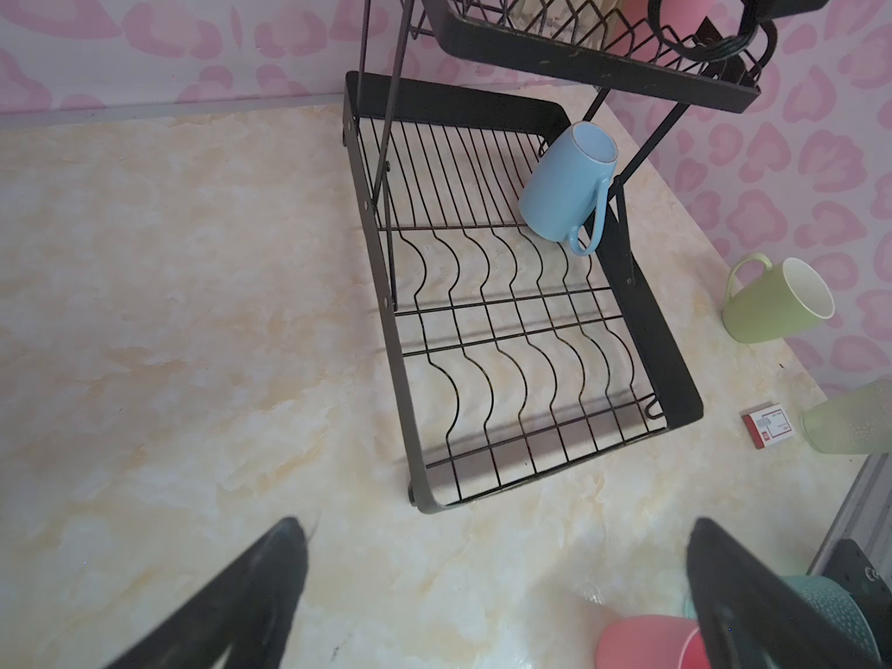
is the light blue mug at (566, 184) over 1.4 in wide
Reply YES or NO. YES
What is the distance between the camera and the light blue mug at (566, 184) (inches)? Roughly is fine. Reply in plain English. Looks like 16 in.
